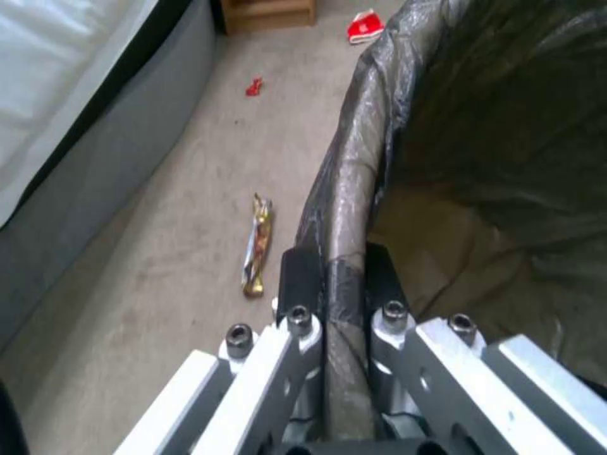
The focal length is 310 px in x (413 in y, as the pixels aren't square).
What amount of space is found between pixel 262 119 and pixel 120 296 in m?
0.544

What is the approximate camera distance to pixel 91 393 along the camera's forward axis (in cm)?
50.7

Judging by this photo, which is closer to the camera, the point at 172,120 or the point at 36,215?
the point at 36,215

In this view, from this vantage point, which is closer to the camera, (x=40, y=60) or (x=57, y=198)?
(x=40, y=60)

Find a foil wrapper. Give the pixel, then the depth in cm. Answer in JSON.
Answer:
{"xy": [258, 244], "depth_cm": 62.7}

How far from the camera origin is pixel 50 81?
498 mm

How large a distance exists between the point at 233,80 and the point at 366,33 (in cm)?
52.9

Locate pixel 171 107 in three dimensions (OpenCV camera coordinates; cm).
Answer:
(-37.5, -26.2, 87.8)

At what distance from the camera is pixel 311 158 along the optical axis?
31.90 inches

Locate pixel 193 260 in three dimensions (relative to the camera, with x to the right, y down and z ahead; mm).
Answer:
(-230, 48, 653)

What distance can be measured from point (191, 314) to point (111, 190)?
0.333m

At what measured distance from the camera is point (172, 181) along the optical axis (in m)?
0.808

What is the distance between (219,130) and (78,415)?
0.639 m

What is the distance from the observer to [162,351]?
21.28 inches

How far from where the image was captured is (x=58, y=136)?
0.533 metres

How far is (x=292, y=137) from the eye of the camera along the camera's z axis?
2.872ft

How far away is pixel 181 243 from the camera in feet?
2.235

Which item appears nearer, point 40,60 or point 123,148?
point 40,60
